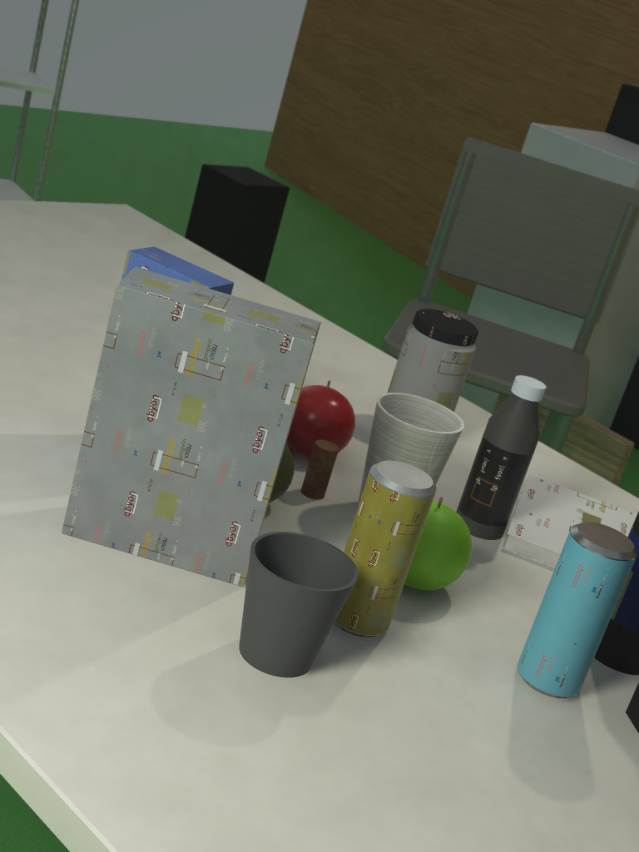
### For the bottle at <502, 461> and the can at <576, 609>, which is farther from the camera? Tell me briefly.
That's the bottle.

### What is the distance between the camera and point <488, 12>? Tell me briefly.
Roughly 490.6 centimetres.

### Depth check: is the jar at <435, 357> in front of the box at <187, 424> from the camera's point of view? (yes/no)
no

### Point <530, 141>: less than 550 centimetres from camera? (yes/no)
yes

